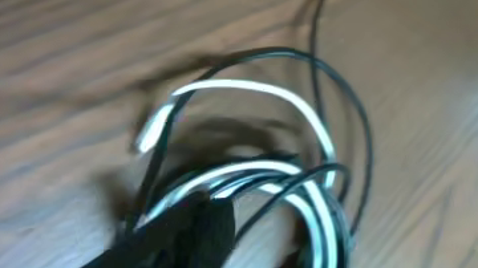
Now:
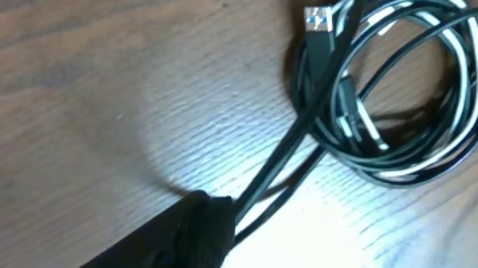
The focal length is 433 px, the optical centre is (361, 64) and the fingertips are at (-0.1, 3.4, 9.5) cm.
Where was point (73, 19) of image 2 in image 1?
out of view
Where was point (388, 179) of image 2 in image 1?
out of view
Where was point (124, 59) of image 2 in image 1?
out of view
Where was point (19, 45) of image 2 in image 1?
out of view
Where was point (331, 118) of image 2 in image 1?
out of view
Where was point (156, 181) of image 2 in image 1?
out of view
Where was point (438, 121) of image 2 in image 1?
out of view
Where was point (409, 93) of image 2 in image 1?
[262, 258]
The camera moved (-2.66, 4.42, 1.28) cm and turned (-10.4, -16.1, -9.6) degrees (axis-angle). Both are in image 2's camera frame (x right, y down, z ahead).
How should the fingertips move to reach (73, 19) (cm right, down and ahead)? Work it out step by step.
Match in image 1: out of view, so can't triangulate
Depth ≈ 19.0 cm
Right of the camera ≈ -12.8 cm
Down from the camera ≈ -2.0 cm
Offset = (right, down, depth) - fingertips = (-12.8, -2.0, 19.0) - (-0.1, 3.4, 9.5) = (-12.7, -5.4, 9.5) cm
Between the fingers? no
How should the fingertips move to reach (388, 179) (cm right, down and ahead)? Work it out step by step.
Match in image 1: out of view, so can't triangulate
Depth ≈ 25.4 cm
Right of the camera = (x - centre x) * depth / focal length = (388 - 361) * 25.4 / 433 = 1.6 cm
Down from the camera = (y - centre y) * depth / focal length = (179 - 64) * 25.4 / 433 = 6.7 cm
Offset = (right, down, depth) - fingertips = (1.6, 6.7, 25.4) - (-0.1, 3.4, 9.5) = (1.7, 3.3, 15.9) cm
Between the fingers? no
